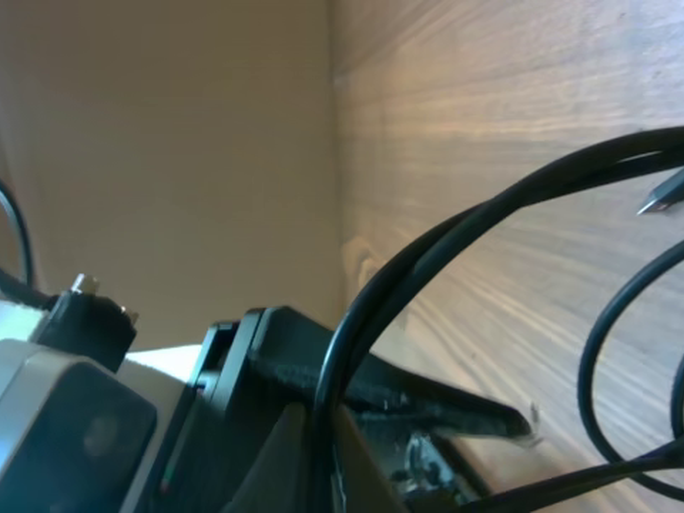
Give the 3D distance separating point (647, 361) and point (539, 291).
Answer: That's roughly 9.8 cm.
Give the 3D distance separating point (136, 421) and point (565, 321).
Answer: That's roughly 31.3 cm.
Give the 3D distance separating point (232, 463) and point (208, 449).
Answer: That's roughly 1.0 cm.
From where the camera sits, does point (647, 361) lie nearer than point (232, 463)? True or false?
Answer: False
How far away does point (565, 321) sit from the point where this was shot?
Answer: I'd estimate 34.5 cm.
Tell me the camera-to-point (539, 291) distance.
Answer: Close to 36.9 cm.
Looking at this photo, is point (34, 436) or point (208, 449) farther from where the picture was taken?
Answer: Point (208, 449) is further away.
